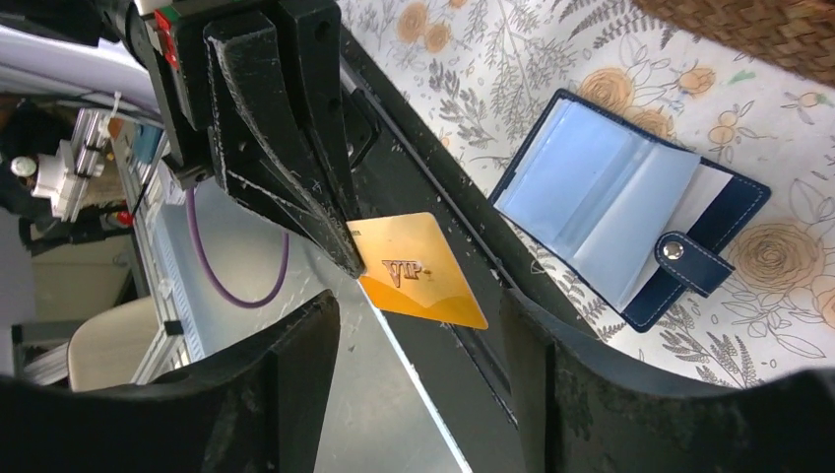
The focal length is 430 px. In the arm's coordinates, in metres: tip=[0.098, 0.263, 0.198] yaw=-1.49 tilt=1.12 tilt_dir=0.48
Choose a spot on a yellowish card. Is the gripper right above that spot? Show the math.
Yellowish card: pixel (413, 281)
Going straight down, the gripper lands at: (456, 292)
Offset right in the picture ≈ -0.025 m
Offset up in the picture ≈ 0.004 m
Picture right, in the arm's axes = (cos(yaw), sin(yaw)) = (cos(-1.49), sin(-1.49)) = (0.081, -0.997)
Picture up, in the arm's axes = (-sin(yaw), cos(yaw)) = (0.997, 0.081)
Move = offset right * picture right + offset up * picture up = -0.025 * (0.081, -0.997) + 0.004 * (0.997, 0.081) = (0.002, 0.025) m
Target = tip + move = (0.098, 0.263) + (0.002, 0.025) = (0.100, 0.288) m
Distance to move = sqrt(0.002^2 + 0.025^2) = 0.025 m
Lined up (within 0.02 m)? 0.025 >= 0.02, so no
